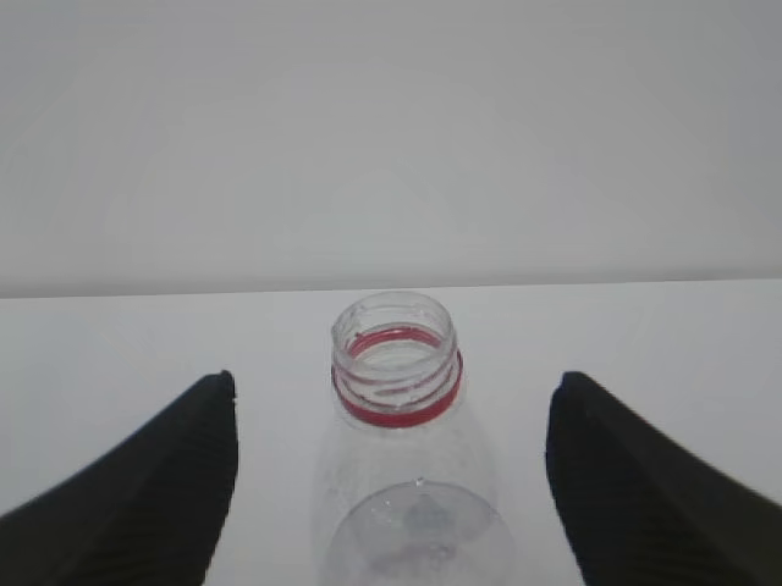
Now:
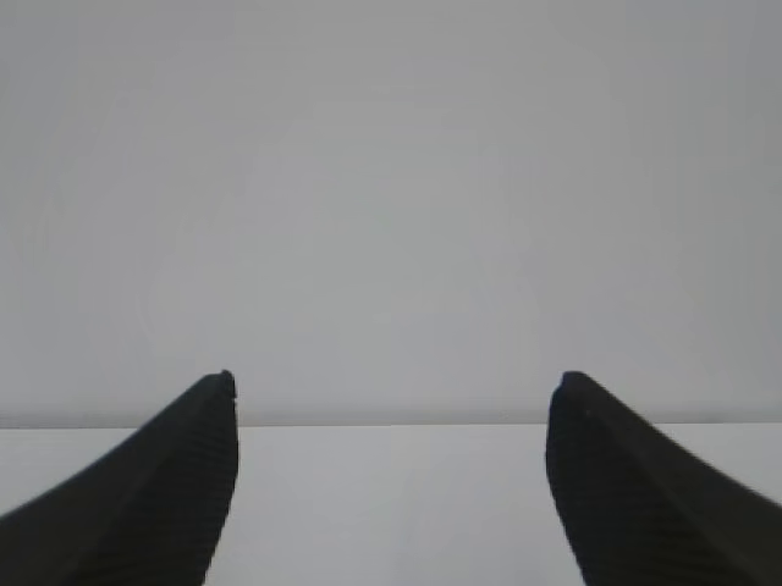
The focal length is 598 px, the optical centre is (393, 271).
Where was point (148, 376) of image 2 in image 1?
[132, 240]
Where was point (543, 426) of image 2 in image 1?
[530, 285]
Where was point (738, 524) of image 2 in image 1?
on the gripper
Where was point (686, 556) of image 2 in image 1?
on the gripper
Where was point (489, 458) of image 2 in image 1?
[475, 312]
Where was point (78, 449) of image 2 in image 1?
[65, 312]
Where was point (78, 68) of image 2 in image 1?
out of view
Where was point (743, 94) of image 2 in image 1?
out of view
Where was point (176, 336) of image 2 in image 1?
[158, 196]
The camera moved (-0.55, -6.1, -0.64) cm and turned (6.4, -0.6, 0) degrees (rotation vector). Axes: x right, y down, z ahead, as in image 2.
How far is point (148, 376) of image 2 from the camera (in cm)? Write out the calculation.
Same point in image 1: (132, 240)
Lens distortion: small
Corrected for the turn = (132, 240) rotated by (-6.4, 0.6, 0) degrees = (139, 307)
Shift in y = 307 - 376 = -69 px
Pixels from centre = 307 - 271 = 36 px
Depth = (focal length × move down - pixels from centre × move ahead) / shift = (598 × (-6.1) - 36 × (-0.64)) / (-69) = (-3647.8 - (-23.04)) / (-69) = -3624.76 / (-69) = 52.5 cm
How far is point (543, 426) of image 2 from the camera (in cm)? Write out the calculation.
Same point in image 1: (530, 285)
Lens distortion: small
Corrected for the turn = (530, 285) rotated by (-6.4, 0.6, 0) degrees = (538, 352)
Shift in y = 352 - 426 = -74 px
Pixels from centre = 352 - 271 = 81 px
Depth = (focal length × move down - pixels from centre × move ahead) / shift = (598 × (-6.1) - 81 × (-0.64)) / (-74) = (-3647.8 - (-51.84)) / (-74) = -3595.96 / (-74) = 48.6 cm
